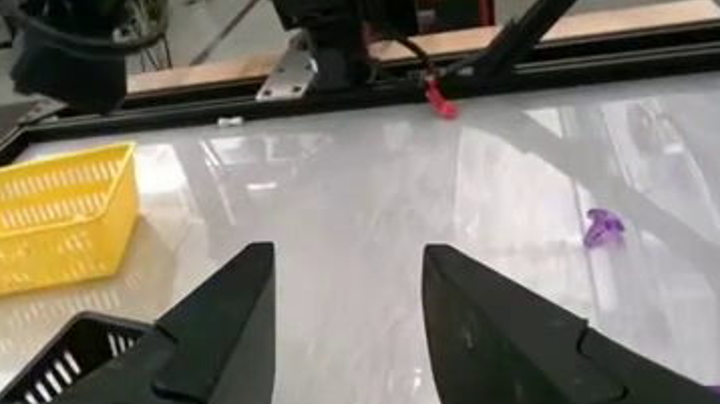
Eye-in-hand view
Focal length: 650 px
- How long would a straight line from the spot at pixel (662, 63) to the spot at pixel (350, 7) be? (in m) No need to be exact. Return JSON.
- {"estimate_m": 0.26}
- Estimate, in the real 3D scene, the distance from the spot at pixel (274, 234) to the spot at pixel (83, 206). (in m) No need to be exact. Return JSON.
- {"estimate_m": 0.18}
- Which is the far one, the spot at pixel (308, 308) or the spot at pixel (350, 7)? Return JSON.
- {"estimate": "spot at pixel (350, 7)"}
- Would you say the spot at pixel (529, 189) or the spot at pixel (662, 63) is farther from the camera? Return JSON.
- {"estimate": "spot at pixel (662, 63)"}
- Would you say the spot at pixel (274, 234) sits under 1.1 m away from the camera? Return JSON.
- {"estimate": true}
